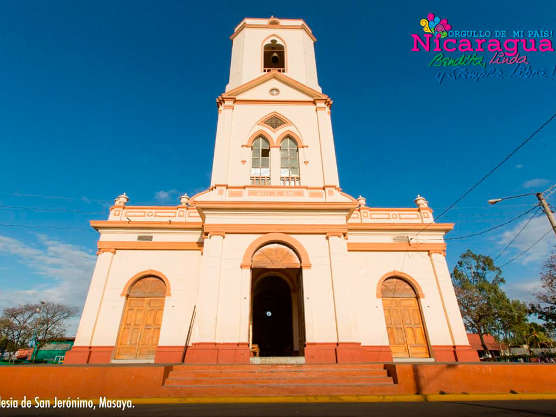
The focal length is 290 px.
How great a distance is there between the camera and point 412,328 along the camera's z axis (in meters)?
13.5

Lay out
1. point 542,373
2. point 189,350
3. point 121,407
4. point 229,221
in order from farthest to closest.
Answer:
point 229,221, point 189,350, point 542,373, point 121,407

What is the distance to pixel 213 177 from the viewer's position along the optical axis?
13.7 meters

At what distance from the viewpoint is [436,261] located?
14530 mm

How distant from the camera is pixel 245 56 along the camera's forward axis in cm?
1835

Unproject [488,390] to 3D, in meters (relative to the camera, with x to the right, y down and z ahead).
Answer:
(5.28, 4.57, 7.43)

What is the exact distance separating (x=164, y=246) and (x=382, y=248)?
35.4 feet

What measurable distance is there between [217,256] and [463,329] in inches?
443

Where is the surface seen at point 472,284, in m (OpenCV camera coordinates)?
(21.20, 8.33, 32.35)

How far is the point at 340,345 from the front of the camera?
33.6ft

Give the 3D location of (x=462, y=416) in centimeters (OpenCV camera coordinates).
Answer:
(323, 364, 518)

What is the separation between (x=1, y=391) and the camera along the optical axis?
6955 mm

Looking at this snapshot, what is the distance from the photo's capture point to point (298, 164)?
14.7m

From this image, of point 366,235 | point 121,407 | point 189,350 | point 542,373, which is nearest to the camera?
point 121,407

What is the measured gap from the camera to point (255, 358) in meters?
9.64

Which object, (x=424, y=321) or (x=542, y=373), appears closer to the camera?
(x=542, y=373)

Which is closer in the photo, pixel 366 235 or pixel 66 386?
pixel 66 386

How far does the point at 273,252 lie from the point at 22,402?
8.29m

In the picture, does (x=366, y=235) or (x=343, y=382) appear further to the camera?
(x=366, y=235)

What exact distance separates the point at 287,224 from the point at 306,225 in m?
0.82

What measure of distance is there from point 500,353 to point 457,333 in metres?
36.4

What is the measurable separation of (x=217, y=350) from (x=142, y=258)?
6.54 m

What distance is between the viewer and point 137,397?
690 centimetres
